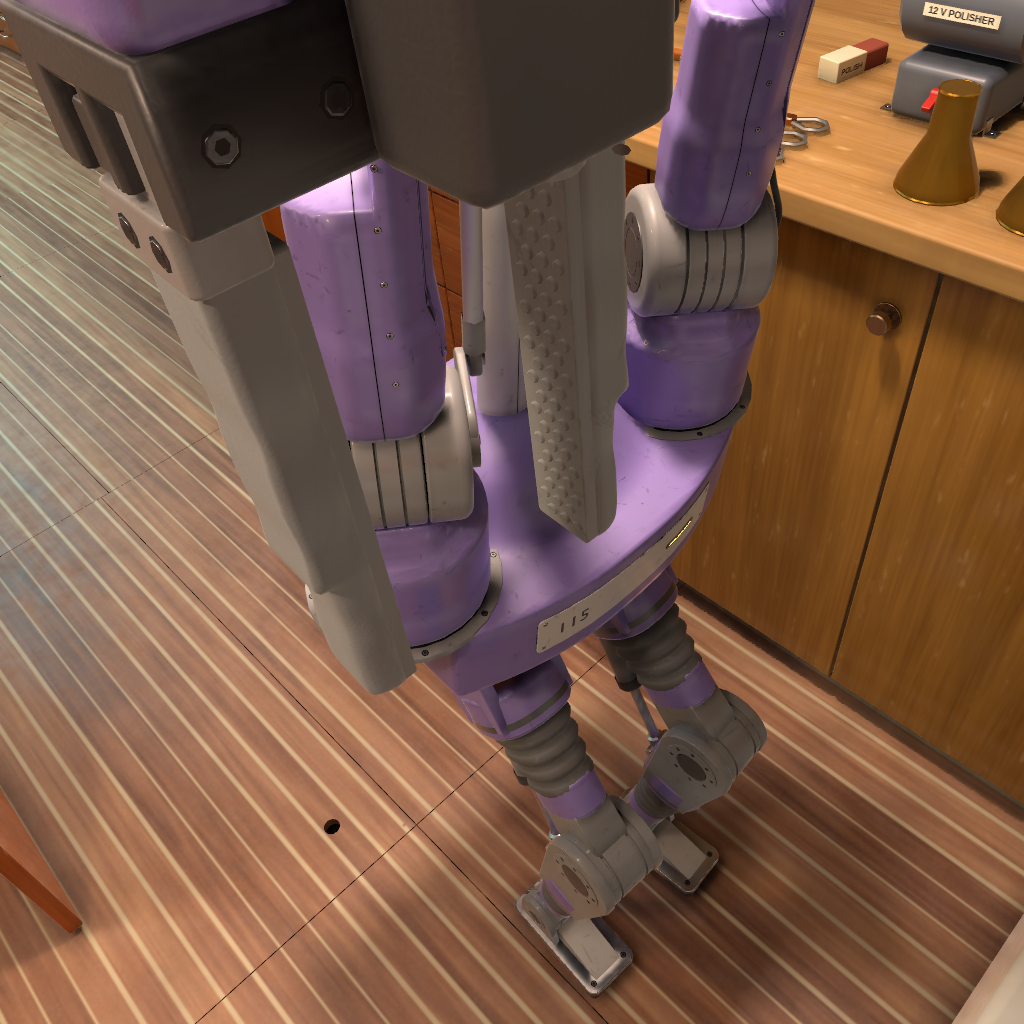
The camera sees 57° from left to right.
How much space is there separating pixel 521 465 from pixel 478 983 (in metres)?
0.897

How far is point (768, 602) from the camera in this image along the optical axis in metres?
1.596

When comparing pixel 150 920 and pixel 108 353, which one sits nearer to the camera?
pixel 150 920

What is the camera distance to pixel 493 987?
1.347 m

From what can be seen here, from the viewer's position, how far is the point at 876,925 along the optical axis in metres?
1.361

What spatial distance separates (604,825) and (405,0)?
3.335 feet

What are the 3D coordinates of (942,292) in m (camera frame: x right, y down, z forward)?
(0.480, -0.245, 1.039)

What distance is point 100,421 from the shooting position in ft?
7.738

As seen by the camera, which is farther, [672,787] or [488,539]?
[672,787]

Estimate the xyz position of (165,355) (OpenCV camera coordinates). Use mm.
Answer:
(-943, -426, 2539)

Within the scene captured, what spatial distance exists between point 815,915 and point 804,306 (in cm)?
88.2

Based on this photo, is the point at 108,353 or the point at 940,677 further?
the point at 108,353

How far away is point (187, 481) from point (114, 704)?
0.604m

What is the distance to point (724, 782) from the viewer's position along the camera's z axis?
3.600ft

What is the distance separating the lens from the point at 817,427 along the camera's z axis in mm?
1290

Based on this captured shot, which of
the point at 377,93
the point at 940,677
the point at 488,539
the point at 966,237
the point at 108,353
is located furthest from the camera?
the point at 108,353

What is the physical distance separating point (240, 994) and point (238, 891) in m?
0.156

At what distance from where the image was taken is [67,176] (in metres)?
3.392

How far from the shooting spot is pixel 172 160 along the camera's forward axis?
0.098 m

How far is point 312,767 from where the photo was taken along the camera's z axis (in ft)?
5.318

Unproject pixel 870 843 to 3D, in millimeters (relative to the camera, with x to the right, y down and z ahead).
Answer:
(556, 514, 1446)

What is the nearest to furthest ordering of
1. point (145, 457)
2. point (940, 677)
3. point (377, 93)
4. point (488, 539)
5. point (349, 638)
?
point (377, 93)
point (349, 638)
point (488, 539)
point (940, 677)
point (145, 457)

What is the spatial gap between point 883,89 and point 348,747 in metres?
1.314
